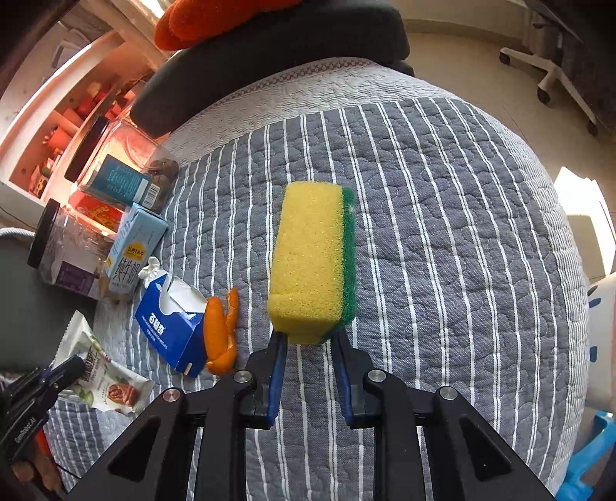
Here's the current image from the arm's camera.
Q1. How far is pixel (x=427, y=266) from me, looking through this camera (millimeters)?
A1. 161 millimeters.

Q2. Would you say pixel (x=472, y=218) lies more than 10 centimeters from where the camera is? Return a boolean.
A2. True

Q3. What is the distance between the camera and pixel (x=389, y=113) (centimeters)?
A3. 20.0 centimeters.

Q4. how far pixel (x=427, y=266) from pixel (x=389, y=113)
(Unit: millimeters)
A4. 164 millimeters.

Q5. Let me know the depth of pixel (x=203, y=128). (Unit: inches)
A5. 11.7 inches.

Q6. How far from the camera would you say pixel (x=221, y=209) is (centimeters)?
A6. 23.9 centimeters.

